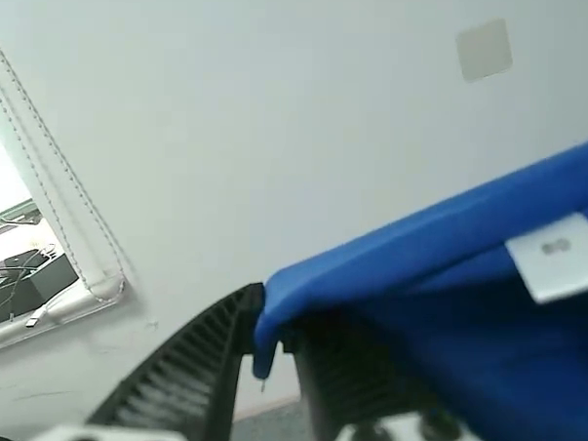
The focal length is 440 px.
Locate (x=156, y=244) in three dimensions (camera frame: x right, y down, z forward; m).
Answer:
(-0.217, 0.038, 0.695)

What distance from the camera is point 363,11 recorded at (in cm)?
56.9

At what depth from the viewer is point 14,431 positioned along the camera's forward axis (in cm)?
85.2

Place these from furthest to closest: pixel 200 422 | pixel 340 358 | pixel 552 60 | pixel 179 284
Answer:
1. pixel 179 284
2. pixel 552 60
3. pixel 340 358
4. pixel 200 422

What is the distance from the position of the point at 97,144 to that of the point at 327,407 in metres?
0.649

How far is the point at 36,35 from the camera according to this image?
59.8cm

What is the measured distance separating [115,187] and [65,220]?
101mm

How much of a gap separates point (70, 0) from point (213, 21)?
19.0 cm

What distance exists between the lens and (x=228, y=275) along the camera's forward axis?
705mm

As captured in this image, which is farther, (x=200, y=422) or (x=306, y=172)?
(x=306, y=172)

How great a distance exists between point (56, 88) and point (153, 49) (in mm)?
153

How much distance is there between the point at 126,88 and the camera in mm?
616

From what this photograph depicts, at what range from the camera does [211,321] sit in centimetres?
11.3

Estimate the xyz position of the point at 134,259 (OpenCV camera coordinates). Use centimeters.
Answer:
(-25.6, 6.2, 70.6)

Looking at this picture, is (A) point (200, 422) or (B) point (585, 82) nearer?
(A) point (200, 422)

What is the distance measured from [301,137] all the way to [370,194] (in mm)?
131

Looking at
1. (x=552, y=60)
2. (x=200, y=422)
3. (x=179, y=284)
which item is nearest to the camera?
(x=200, y=422)

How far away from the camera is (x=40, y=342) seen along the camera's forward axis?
2.535ft

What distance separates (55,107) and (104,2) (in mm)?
163

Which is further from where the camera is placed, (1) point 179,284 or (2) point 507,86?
(1) point 179,284

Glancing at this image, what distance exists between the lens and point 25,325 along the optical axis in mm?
750

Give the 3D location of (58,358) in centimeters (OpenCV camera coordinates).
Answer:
(-41.6, 24.4, 78.3)

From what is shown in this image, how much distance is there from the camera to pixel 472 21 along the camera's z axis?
0.567 metres
